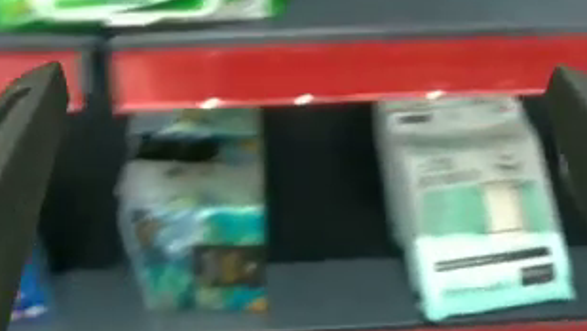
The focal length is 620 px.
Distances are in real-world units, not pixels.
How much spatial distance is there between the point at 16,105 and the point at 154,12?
29.3 centimetres

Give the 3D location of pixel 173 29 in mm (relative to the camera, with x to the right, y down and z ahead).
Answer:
(-81, -90, 404)

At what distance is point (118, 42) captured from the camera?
0.397 metres

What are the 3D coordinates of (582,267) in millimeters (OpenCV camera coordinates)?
(353, 123, 800)

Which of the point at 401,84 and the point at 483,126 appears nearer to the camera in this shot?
the point at 401,84

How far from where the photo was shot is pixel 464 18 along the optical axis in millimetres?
422

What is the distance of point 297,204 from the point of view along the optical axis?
0.851 meters

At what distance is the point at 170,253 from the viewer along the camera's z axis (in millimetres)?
655

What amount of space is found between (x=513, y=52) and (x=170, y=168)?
1.117ft

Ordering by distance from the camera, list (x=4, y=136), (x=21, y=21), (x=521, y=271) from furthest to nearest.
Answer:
(x=521, y=271) → (x=21, y=21) → (x=4, y=136)

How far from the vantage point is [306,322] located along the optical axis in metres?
0.751

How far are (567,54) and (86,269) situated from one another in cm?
62.3

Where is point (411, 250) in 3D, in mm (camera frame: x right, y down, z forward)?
(136, 98, 755)

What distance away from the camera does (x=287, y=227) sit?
2.747 ft

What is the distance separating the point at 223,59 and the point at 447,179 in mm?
428

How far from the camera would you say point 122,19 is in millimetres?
392

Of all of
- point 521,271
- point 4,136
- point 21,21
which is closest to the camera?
point 4,136

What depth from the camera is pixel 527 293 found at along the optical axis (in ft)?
2.447

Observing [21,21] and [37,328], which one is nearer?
[21,21]

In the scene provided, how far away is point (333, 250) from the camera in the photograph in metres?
0.814

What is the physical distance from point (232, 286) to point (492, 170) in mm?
339

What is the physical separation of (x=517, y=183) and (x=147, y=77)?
0.520 m
